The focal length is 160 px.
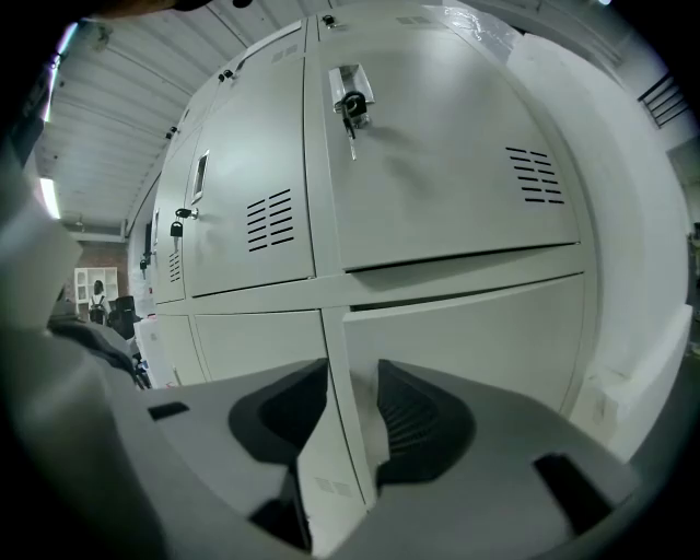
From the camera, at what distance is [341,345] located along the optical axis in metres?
0.151

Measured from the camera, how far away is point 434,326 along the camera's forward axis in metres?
0.115

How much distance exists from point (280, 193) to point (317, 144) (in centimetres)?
6.7

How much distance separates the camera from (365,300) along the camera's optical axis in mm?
143

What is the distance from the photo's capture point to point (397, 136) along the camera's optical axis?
0.116 meters

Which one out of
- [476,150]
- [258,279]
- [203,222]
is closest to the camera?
[476,150]

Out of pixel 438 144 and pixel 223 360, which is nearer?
pixel 438 144

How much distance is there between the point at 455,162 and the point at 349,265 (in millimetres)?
128

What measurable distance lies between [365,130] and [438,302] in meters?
0.167

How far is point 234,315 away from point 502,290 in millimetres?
296

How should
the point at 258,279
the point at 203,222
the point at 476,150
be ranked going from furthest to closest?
the point at 203,222 > the point at 258,279 > the point at 476,150

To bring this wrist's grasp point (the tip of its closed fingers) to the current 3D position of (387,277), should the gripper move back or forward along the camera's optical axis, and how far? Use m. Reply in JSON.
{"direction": "forward", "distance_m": 0.031}

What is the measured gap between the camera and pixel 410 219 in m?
0.120

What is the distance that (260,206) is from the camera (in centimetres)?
16.9

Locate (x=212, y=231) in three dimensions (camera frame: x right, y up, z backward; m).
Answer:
(-0.207, 0.073, -0.196)

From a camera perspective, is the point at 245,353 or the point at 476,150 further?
the point at 245,353

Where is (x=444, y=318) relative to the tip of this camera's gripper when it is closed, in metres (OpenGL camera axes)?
(0.077, 0.024, -0.008)

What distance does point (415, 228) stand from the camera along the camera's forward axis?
119 millimetres

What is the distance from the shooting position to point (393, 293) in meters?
0.137

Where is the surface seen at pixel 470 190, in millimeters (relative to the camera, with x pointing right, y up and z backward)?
(97, 74, -108)

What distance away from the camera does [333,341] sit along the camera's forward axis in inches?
6.04

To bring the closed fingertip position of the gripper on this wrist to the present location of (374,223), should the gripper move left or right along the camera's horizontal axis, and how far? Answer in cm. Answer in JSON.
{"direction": "right", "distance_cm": 2.4}

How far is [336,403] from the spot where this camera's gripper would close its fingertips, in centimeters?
9.9

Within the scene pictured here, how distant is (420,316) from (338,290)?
0.074 m

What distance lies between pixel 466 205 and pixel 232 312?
28.2 centimetres

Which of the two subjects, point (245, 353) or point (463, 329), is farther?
point (245, 353)

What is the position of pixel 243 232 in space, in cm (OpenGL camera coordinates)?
(-13.5, 6.0, -17.8)
